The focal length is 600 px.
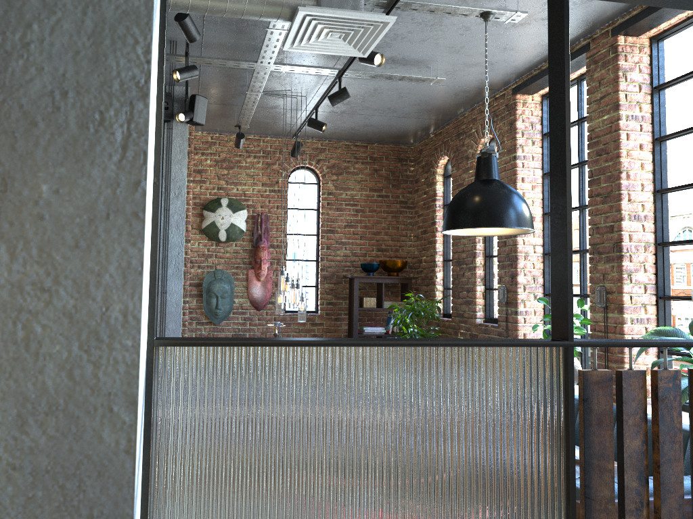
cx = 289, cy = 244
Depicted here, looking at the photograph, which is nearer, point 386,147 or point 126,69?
point 126,69

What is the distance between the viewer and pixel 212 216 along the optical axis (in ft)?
22.2

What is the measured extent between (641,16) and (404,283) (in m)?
3.90

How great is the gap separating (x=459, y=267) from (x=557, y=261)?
16.7 feet

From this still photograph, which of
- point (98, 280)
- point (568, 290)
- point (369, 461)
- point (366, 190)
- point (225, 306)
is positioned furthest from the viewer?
point (366, 190)

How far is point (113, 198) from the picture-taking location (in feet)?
2.63

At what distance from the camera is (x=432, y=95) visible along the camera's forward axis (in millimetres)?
5535

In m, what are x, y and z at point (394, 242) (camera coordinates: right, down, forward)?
(1.28, -0.01, 7.26)

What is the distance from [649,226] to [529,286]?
4.19ft

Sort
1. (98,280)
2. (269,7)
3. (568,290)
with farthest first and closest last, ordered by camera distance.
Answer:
(269,7)
(568,290)
(98,280)

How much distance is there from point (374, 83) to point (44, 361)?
4.85 m

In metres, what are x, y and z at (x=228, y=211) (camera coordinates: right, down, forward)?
(-0.70, -0.38, 6.79)

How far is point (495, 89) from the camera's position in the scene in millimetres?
5338

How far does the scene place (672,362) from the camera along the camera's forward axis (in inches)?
147

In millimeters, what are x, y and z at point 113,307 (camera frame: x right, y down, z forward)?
(-234, 84, 792)

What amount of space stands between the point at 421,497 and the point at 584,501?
0.31 metres

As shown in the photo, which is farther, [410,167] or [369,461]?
[410,167]

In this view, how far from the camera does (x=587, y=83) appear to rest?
4.17m

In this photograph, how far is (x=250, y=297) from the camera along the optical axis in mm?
6876

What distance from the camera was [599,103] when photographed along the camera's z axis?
4.04 metres

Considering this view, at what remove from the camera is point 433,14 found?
12.8ft

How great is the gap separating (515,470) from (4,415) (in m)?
0.82

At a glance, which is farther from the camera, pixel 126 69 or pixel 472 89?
pixel 472 89
